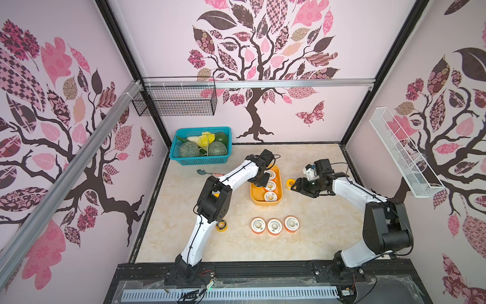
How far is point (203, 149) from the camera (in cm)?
115.4
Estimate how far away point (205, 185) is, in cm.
59.9
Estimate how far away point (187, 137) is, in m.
1.19
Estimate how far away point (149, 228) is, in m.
0.88
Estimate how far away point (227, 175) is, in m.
0.63
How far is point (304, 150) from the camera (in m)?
1.20
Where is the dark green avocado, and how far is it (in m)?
(219, 136), 1.149 m
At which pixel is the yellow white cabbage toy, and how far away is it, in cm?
(203, 140), 112.8 cm
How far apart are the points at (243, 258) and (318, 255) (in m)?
0.33
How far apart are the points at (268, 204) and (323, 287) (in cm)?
40.1
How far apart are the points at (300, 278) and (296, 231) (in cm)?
18.6
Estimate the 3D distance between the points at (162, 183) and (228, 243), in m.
0.51
